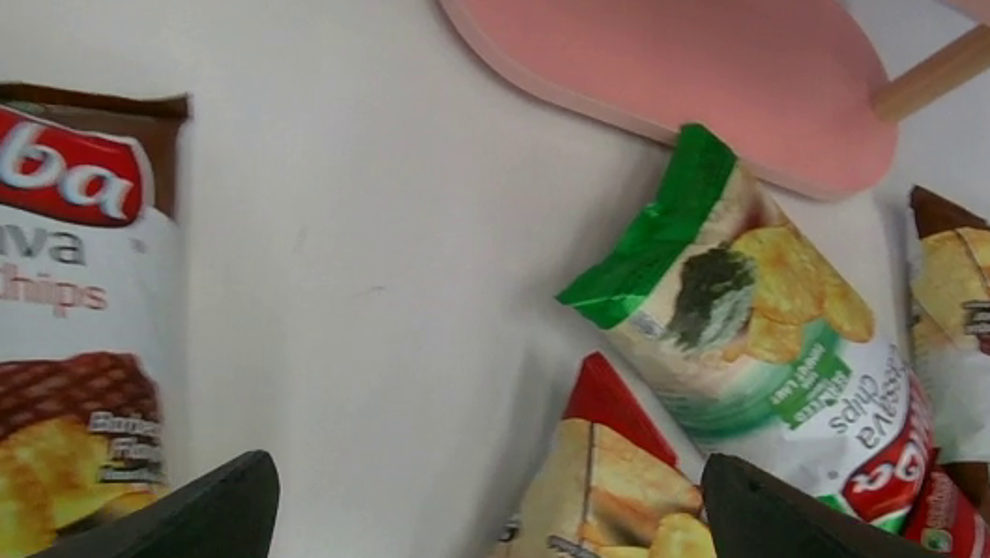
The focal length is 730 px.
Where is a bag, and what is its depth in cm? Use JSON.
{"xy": [757, 345], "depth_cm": 38.5}
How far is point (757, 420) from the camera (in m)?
0.40
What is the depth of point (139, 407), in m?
0.27
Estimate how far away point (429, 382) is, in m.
0.39
